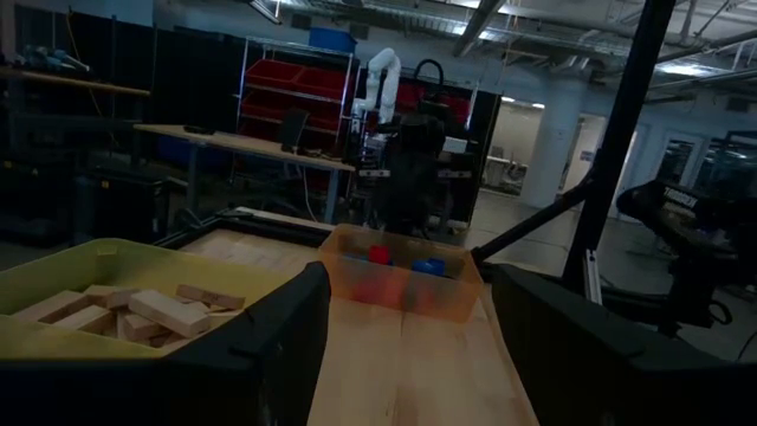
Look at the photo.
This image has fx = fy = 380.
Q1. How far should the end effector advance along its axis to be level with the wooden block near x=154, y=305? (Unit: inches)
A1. For the fingertips to be even with the wooden block near x=154, y=305, the arm must advance 8.6 inches.

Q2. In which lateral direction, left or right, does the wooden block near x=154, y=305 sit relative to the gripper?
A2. The side of the gripper that the wooden block near x=154, y=305 is on is the left.

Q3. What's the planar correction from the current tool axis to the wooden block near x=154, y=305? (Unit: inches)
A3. The sideways and vertical offset from the gripper's axis to the wooden block near x=154, y=305 is 9.0 inches to the left and 5.9 inches down.

